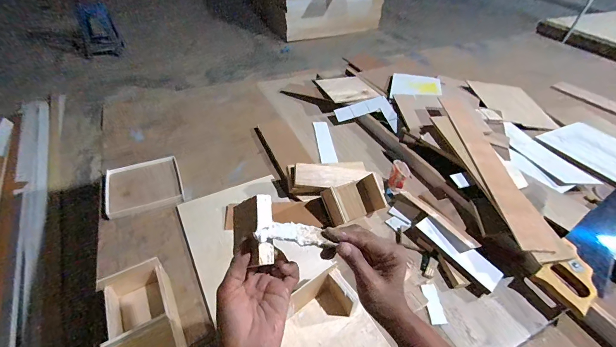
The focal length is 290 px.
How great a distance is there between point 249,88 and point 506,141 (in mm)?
950

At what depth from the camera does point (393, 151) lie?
35.43 inches

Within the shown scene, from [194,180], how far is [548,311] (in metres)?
0.84

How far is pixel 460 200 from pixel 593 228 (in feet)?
0.88

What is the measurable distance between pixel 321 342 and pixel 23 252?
57.44 inches

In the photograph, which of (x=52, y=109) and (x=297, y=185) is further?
(x=52, y=109)

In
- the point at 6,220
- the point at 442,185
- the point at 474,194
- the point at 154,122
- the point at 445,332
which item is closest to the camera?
the point at 445,332

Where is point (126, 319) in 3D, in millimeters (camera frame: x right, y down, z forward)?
(-313, 252, 506)

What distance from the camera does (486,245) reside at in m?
0.65

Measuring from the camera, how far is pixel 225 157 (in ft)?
2.87

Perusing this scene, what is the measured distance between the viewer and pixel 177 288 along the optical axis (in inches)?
22.54

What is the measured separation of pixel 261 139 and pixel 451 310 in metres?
0.68

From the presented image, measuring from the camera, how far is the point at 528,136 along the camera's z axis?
96.0 cm

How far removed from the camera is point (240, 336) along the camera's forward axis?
9.91 inches

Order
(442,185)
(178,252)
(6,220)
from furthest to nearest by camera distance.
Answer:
(6,220) > (442,185) > (178,252)

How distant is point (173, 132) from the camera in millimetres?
943

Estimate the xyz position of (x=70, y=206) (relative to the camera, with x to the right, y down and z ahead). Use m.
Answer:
(-1.194, 0.163, 1.469)

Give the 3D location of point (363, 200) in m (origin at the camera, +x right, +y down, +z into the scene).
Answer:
(0.139, 0.068, 0.736)

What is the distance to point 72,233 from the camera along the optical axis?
1.36 m

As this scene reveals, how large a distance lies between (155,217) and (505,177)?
0.83m

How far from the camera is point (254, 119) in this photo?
1014 millimetres

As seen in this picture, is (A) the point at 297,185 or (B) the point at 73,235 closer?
(A) the point at 297,185

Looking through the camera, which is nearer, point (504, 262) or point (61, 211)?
point (504, 262)
